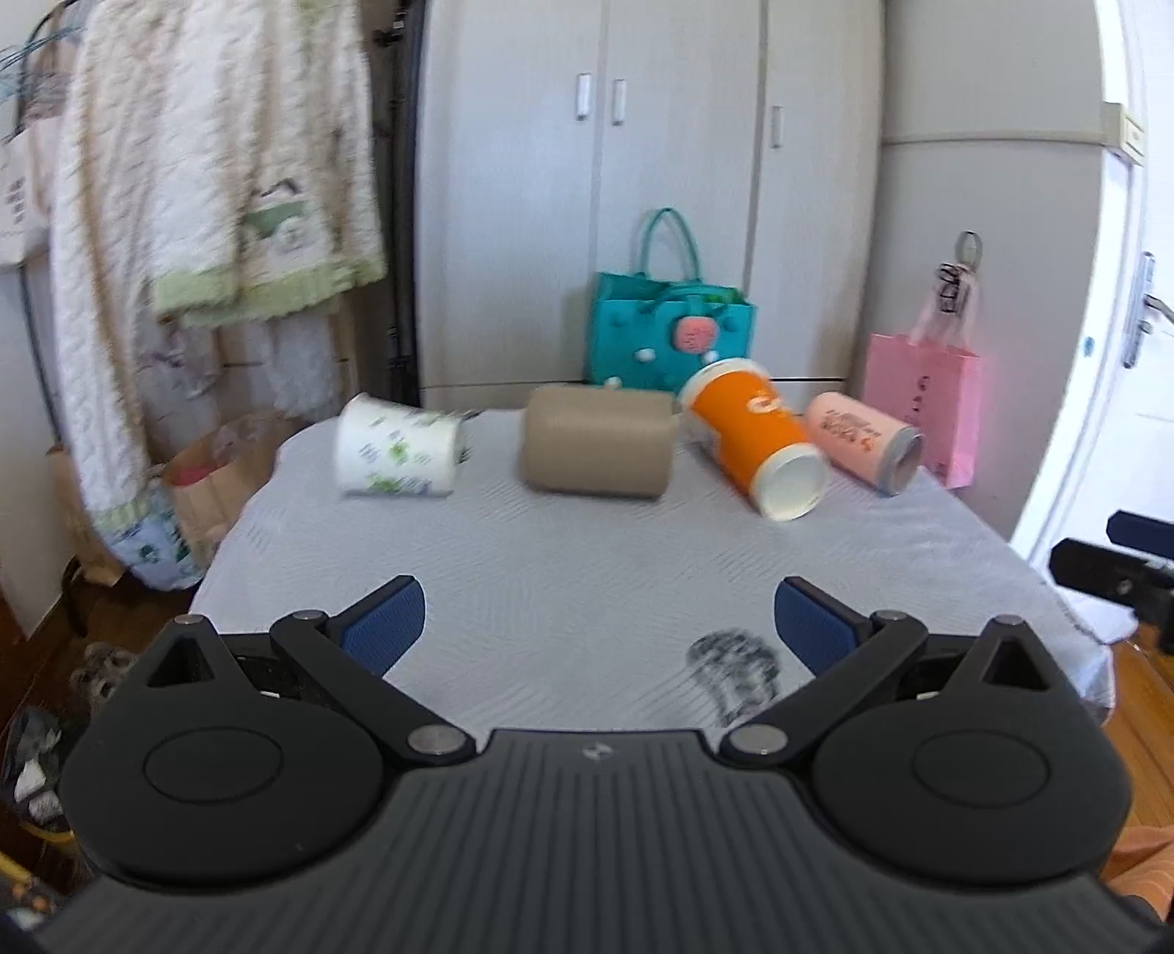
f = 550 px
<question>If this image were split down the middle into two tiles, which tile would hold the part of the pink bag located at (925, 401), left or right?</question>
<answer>right</answer>
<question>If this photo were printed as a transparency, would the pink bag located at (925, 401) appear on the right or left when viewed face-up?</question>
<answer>right</answer>
